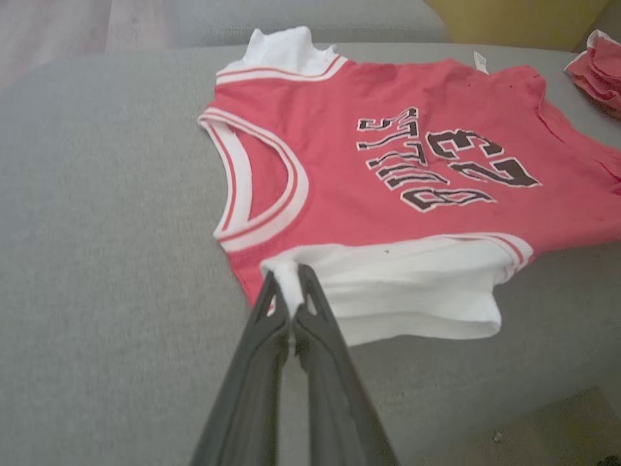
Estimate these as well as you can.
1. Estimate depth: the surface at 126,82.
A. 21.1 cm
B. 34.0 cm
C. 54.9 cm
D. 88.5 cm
B.
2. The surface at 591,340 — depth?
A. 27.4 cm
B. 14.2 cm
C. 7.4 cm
A.
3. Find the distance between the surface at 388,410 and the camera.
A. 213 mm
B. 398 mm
A.
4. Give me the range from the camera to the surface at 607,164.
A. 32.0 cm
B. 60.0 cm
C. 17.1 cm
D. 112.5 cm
A.
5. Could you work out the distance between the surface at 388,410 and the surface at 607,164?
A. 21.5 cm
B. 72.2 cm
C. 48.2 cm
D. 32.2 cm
D.
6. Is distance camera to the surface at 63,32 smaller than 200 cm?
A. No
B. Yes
B.
